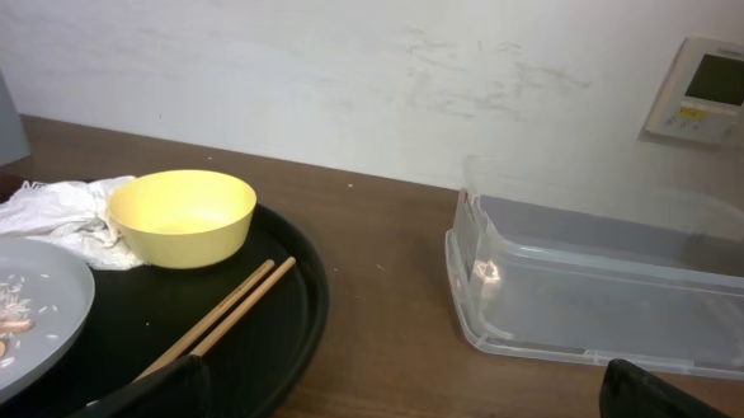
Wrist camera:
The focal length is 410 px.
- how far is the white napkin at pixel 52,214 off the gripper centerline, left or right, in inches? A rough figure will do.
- About 12in to the left, I think.
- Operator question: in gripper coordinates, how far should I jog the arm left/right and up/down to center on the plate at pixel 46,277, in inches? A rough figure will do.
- Move 11in to the left and 4in down.
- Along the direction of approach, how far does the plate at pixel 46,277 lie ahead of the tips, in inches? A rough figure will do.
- Roughly 8in ahead of the tips.
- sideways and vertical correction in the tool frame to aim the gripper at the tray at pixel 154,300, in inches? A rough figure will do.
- To line the gripper up with the tray at pixel 154,300 in its own frame, it should move 8in to the left and 5in down.
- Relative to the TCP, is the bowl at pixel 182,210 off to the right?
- No.
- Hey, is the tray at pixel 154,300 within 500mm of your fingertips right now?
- Yes.
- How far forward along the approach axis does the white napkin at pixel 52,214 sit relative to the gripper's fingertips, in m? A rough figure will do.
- About 0.24m.
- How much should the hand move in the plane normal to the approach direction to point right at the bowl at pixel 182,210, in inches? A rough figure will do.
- The gripper should go 9in to the left and 3in down.
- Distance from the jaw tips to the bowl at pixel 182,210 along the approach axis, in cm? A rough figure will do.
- That'd be 31cm.
